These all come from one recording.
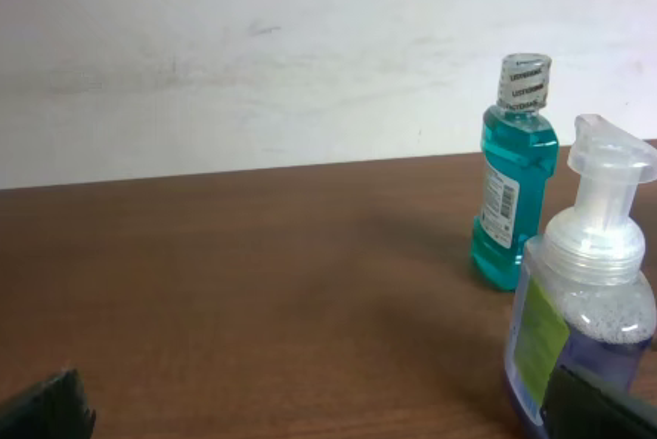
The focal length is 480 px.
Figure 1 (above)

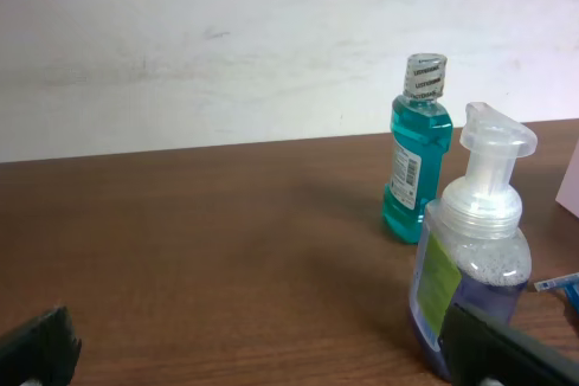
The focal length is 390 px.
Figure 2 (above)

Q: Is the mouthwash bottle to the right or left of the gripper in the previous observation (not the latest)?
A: right
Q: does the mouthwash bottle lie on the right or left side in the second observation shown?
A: right
